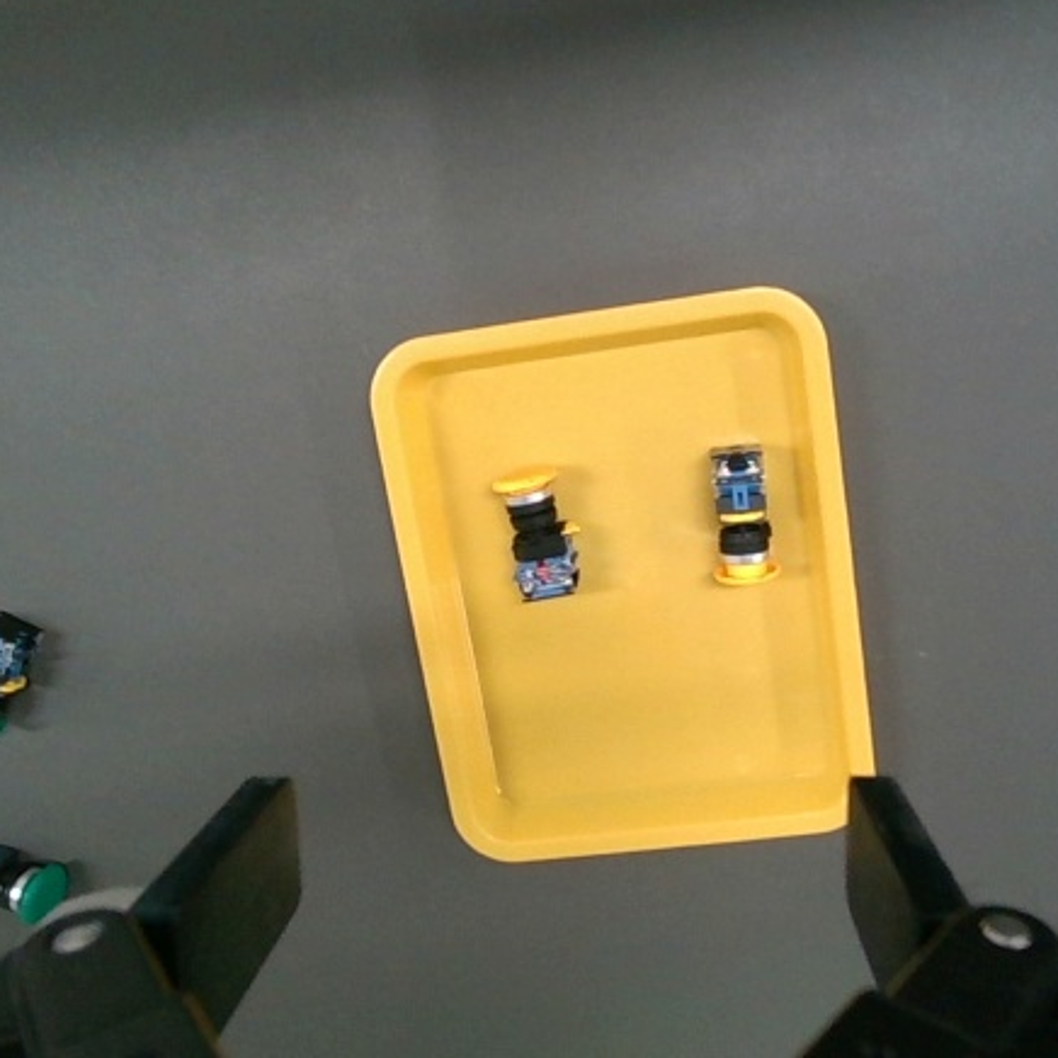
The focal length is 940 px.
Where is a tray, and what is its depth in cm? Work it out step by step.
Position in the image: (661, 707)
Edges: (591, 313), (658, 848)
Size in the image = sqrt((658 - 591)^2 + (848 - 313)^2) = 539 px
Physical size: about 33.4 cm
Distance = focal length * physical size / size in the image = 940 * 33.4 / 539 = 58.2 cm
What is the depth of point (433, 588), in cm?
57.1
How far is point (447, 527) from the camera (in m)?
0.586
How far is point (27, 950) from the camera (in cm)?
10.5
